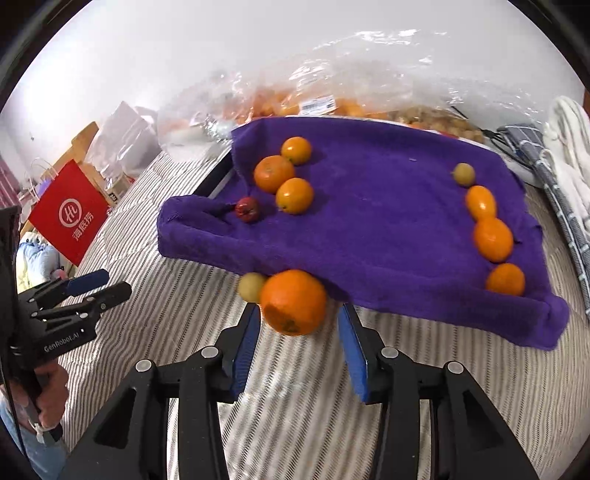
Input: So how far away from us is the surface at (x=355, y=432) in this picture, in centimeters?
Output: Roughly 10.4 cm from the viewpoint.
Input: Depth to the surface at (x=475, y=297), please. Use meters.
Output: Estimated at 0.106 m.
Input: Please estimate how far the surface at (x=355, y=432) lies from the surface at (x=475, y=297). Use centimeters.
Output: approx 11.0 cm
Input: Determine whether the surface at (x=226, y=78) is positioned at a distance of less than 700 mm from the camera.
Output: Yes
